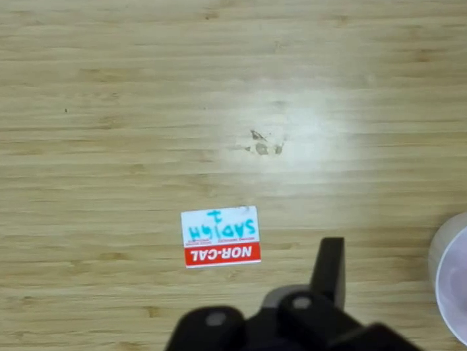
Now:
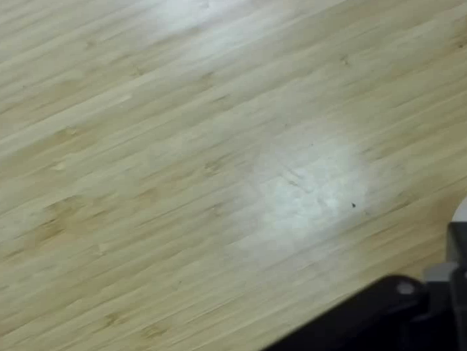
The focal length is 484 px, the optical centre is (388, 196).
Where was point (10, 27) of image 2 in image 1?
out of view
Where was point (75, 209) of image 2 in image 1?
out of view
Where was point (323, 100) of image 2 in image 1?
[71, 5]
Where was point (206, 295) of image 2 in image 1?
out of view
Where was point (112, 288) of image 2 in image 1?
out of view
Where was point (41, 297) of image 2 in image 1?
out of view
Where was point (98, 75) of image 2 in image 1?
out of view
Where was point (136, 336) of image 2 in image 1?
out of view
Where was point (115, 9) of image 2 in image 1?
out of view
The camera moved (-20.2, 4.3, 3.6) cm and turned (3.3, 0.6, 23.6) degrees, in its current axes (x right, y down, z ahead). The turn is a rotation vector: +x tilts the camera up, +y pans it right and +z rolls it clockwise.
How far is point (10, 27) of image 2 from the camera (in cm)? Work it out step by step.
Same point in image 1: out of view, so can't triangulate
Depth by eye ≈ 27.8 cm
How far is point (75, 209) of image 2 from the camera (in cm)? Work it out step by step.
Same point in image 1: out of view, so can't triangulate
Depth by eye ≈ 27.8 cm
